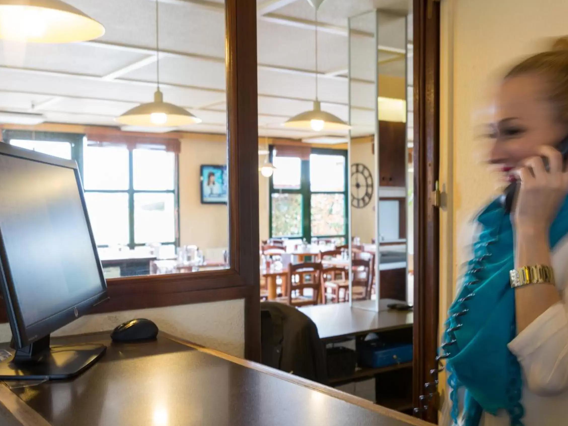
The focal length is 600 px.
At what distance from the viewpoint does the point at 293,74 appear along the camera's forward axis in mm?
5814

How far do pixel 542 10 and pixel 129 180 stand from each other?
1597mm

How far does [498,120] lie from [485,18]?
1.44 m

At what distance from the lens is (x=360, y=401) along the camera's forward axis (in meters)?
1.01

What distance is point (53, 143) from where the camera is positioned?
6.20ft

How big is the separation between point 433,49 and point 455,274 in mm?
938

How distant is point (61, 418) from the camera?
0.96m

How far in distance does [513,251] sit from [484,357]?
0.22 meters

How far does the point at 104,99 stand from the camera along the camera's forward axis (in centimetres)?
525

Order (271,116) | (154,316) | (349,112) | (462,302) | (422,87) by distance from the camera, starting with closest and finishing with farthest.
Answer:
1. (462,302)
2. (154,316)
3. (422,87)
4. (349,112)
5. (271,116)

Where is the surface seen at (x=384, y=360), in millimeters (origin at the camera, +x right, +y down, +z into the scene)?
(557, 821, 3323)

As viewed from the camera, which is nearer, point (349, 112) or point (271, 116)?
point (349, 112)

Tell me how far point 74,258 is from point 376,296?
2.90 meters

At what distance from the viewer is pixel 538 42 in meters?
2.14

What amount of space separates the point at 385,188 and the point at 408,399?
4.64 feet

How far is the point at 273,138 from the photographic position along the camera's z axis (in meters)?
10.7

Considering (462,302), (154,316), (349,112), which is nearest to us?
(462,302)

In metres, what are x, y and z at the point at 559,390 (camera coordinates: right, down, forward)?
(0.47, 0.30, 1.00)

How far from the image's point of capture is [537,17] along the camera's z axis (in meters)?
2.15

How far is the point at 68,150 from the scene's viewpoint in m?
1.82

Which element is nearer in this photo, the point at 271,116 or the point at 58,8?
the point at 58,8

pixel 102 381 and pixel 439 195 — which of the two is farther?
pixel 439 195

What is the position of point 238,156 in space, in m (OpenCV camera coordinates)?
(-0.14, -0.18, 1.89)
